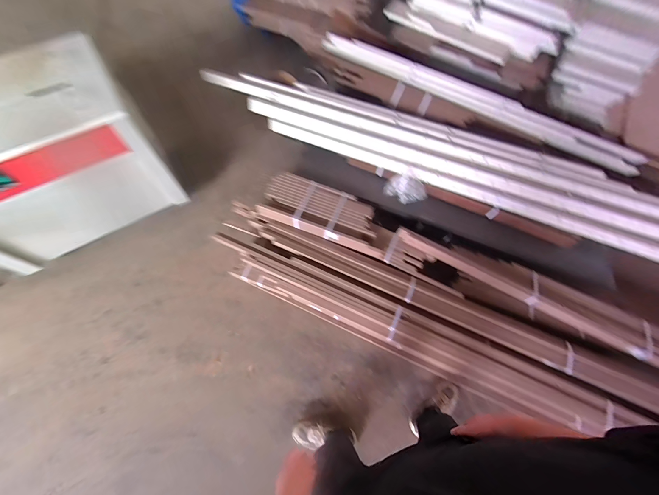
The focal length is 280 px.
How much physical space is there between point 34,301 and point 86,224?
1.768 feet

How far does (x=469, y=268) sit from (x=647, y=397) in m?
0.879

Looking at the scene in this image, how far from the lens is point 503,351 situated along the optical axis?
4.095 ft

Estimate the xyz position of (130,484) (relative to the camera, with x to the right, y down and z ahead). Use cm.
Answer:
(-88.3, 105.3, 125.5)

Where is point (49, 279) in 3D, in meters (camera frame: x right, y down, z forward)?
(-1.624, 0.188, 1.639)

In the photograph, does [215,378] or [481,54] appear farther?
[481,54]

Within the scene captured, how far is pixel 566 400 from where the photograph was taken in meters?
1.185

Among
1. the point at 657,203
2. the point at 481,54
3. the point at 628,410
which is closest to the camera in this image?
the point at 628,410

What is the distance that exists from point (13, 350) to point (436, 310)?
6.969ft

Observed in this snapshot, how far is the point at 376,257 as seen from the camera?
1.382 metres

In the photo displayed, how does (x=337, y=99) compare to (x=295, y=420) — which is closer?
(x=295, y=420)

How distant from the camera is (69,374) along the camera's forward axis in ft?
4.626

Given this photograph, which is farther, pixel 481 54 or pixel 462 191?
pixel 481 54

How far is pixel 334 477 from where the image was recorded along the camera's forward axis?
69.3 centimetres

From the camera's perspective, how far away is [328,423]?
133.3cm

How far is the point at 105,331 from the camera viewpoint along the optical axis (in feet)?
4.873

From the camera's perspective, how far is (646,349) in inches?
49.76

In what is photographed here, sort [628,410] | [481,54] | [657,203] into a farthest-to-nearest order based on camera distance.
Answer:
[481,54] > [657,203] > [628,410]

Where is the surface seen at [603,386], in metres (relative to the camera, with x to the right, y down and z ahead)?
(1.192, 0.605, 1.229)

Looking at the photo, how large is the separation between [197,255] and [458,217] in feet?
4.875

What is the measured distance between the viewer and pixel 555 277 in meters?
1.526

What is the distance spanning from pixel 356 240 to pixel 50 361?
1.668m

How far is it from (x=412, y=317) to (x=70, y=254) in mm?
1907
